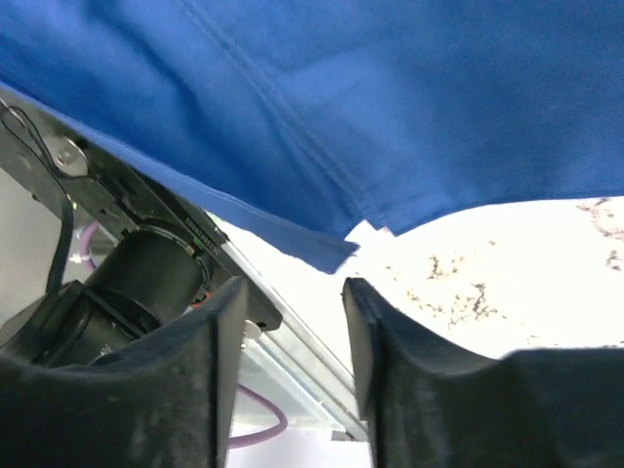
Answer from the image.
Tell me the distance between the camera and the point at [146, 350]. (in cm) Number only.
7.9
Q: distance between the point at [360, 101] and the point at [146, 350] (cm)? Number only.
13.1
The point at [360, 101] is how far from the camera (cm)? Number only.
16.5
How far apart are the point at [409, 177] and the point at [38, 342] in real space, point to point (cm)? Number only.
18.5
